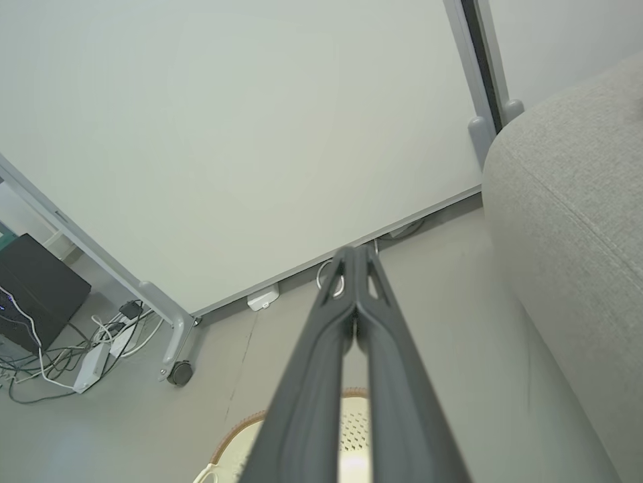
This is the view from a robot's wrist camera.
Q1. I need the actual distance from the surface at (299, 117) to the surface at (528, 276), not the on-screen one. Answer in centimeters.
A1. ~54.9 cm

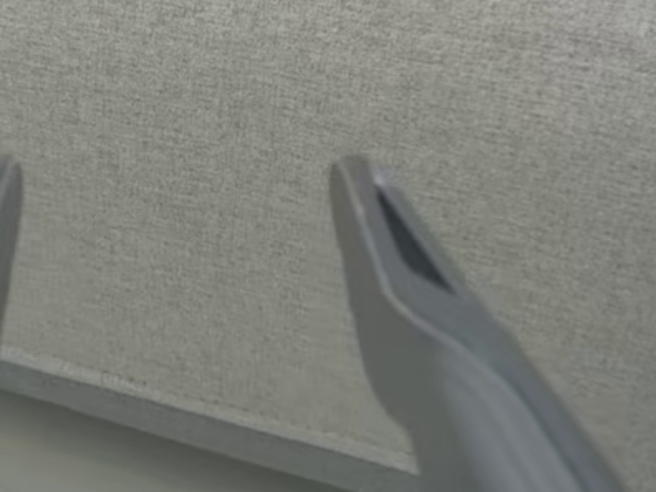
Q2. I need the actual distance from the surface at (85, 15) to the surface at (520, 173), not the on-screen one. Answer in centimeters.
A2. ~13.9 cm

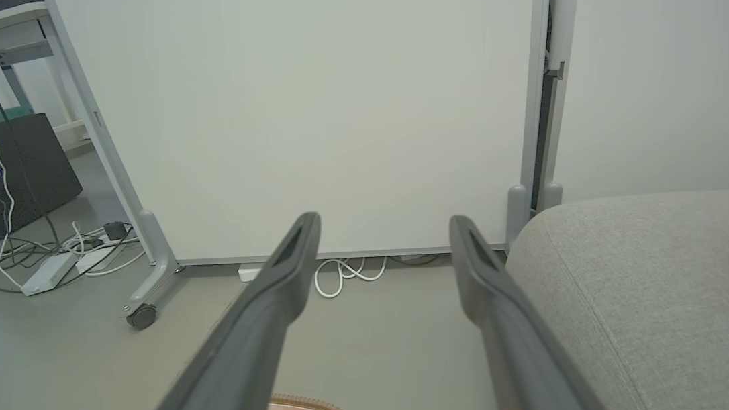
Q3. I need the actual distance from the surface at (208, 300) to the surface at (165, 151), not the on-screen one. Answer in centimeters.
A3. ~41.2 cm

